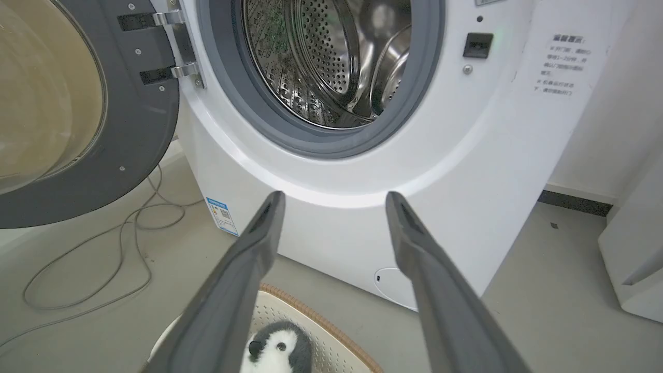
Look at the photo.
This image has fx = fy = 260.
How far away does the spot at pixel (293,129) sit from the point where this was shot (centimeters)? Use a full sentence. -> Judging by eye, the spot at pixel (293,129) is 42.8 cm from the camera.
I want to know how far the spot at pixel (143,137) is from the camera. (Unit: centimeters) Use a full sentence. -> The estimated depth of the spot at pixel (143,137) from the camera is 40.3 cm.
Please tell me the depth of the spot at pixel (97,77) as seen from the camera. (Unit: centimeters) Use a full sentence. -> The z-distance from the camera to the spot at pixel (97,77) is 33.4 cm.
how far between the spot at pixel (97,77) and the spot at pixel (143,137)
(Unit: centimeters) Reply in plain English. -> Straight-line distance, the spot at pixel (97,77) to the spot at pixel (143,137): 10.0 cm.
